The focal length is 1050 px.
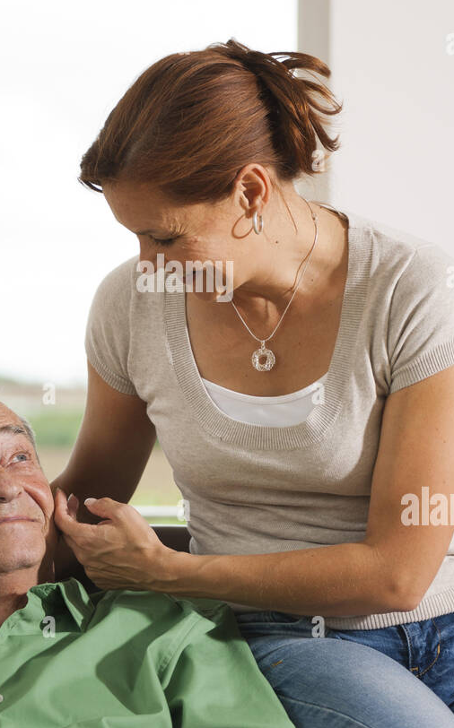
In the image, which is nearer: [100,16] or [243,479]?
[243,479]

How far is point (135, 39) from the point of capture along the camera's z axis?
108 inches

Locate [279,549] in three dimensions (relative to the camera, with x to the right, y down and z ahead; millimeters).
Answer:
(81, 286, 1637)

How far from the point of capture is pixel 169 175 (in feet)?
4.94

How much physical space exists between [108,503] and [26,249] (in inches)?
52.3

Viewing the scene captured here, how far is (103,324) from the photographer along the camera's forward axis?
183 cm

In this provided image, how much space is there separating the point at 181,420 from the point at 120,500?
12.1 inches

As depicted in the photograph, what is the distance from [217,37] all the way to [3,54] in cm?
57

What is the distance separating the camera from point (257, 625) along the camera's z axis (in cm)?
164

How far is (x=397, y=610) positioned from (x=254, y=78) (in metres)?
0.82

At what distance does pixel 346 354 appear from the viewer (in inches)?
62.8

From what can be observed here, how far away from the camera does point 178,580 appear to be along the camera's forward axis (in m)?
1.55

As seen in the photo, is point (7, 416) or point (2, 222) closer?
point (7, 416)

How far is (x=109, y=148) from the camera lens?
1544mm

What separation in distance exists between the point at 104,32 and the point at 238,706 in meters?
1.88

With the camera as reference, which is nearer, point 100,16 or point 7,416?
point 7,416

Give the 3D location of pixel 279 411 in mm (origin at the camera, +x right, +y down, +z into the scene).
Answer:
(81, 74, 1630)

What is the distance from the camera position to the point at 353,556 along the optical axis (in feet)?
4.97

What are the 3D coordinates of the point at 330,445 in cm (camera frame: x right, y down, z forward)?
(16, 12, 159)

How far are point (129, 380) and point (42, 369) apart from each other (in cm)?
95

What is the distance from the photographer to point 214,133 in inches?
59.8
